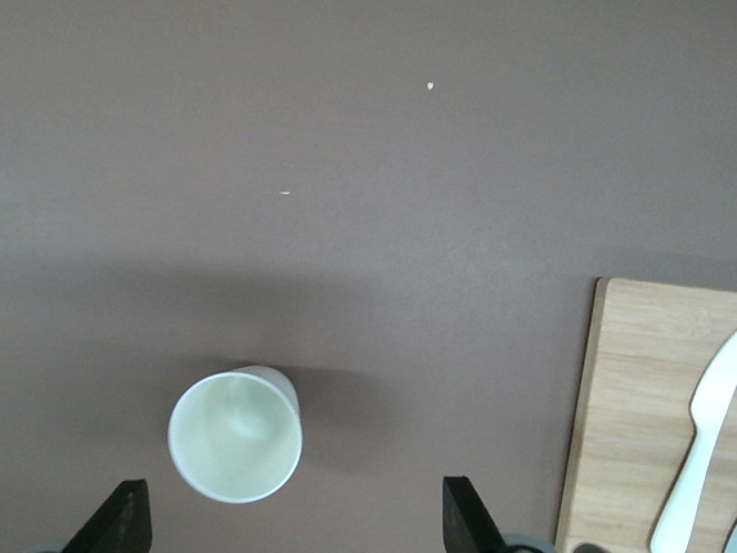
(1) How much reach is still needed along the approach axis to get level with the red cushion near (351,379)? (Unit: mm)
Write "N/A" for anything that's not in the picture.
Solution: N/A
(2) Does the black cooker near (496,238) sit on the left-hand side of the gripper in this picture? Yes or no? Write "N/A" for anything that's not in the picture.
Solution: N/A
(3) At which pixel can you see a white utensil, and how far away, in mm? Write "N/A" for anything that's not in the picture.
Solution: (695,459), 335 mm
